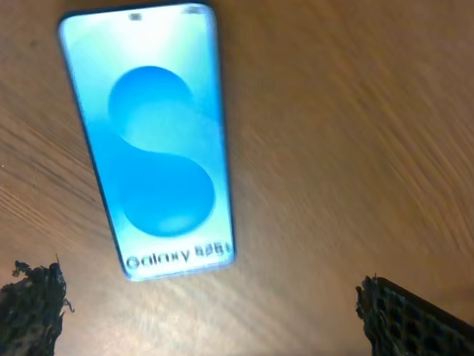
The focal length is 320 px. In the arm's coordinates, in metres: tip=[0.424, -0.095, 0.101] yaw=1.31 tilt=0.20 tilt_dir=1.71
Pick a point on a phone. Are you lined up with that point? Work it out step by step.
Phone: at (142, 55)
Spot straight below the gripper: (186, 176)
Error right in the image ≈ -0.020 m
Error up in the image ≈ 0.064 m
Image right, in the arm's axes = (cos(yaw), sin(yaw)) = (cos(1.31), sin(1.31)) = (0.258, 0.966)
Image up, in the arm's axes = (-sin(yaw), cos(yaw)) = (-0.966, 0.258)
Move = error right × image right + error up × image up = -0.020 × (0.258, 0.966) + 0.064 × (-0.966, 0.258) = (-0.067, -0.003) m
New position = tip + move = (0.424, -0.095) + (-0.067, -0.003) = (0.357, -0.098) m
Length of the move = √((-0.067)² + (-0.003)²) = 0.067 m
Lined up (within 0.02 m)? 0.067 ≥ 0.02, so no
